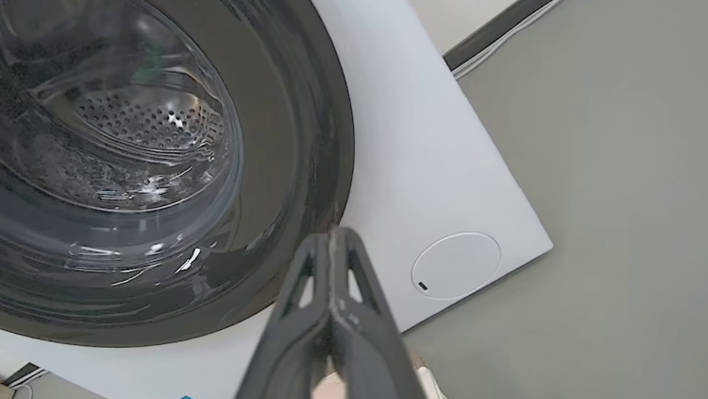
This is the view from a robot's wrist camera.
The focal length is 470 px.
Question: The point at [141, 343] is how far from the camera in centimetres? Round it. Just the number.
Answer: 55

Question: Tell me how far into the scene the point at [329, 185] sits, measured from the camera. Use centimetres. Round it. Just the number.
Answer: 45

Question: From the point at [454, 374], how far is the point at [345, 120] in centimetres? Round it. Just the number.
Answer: 39

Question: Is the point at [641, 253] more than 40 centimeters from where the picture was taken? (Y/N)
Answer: Y

